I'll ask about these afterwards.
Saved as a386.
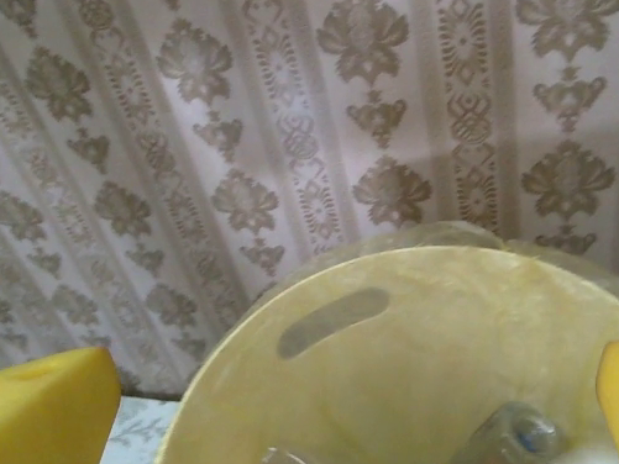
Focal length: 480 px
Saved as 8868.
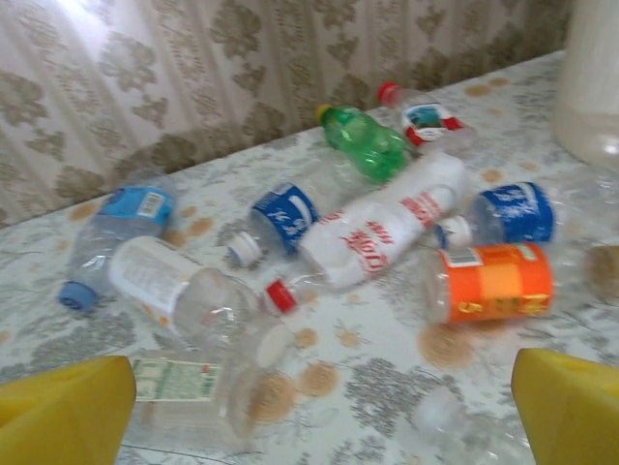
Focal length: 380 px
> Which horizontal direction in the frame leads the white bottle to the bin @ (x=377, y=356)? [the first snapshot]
left
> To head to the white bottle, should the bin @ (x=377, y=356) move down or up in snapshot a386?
down
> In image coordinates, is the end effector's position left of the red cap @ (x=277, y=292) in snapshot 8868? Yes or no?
no
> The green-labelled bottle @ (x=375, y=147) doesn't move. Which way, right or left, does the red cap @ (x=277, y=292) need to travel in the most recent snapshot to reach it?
right
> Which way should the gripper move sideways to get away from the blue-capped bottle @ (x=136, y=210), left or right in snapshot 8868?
right
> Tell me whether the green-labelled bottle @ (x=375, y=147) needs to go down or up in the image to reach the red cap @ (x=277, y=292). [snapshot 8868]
down
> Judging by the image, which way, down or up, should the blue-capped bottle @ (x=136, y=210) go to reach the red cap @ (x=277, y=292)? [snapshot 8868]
down
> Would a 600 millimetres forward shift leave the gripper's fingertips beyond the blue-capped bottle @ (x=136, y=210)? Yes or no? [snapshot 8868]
yes
